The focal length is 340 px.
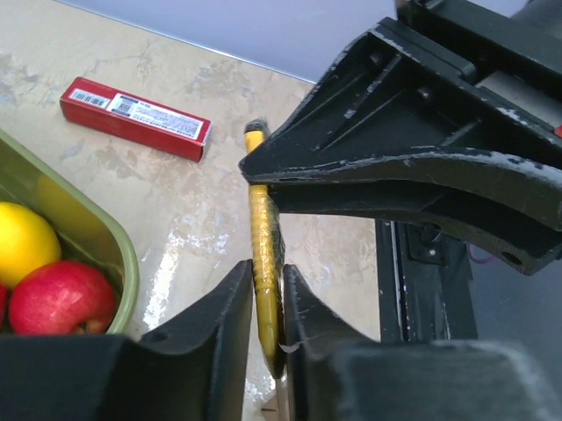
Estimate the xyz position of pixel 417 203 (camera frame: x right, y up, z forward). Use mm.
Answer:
(55, 4, 143)

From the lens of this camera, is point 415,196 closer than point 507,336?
Yes

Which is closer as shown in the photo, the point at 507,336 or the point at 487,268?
the point at 507,336

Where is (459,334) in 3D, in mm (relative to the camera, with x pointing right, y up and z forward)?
(244, -171, 477)

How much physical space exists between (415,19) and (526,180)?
0.253ft

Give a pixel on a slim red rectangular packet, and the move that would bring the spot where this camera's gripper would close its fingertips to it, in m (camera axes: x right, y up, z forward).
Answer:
(134, 118), offset (-0.193, 0.150, 0.302)

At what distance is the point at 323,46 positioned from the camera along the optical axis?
64.5 cm

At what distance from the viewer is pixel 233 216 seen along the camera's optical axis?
0.471 metres

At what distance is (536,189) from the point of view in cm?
9.2

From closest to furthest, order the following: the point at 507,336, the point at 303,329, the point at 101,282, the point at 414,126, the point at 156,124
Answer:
the point at 303,329 → the point at 414,126 → the point at 101,282 → the point at 156,124 → the point at 507,336

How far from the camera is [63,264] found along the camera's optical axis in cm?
29.6

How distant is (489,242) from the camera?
0.437 feet

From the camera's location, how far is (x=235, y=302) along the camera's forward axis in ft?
0.321

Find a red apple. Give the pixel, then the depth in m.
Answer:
[57, 299], 0.271 m

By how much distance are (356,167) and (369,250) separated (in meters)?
0.403

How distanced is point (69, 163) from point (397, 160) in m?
0.452

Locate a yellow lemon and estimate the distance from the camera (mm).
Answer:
[22, 241], 292 mm

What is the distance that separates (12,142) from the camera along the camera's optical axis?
0.833 ft

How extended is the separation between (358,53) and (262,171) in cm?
6.4

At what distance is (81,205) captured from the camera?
249mm
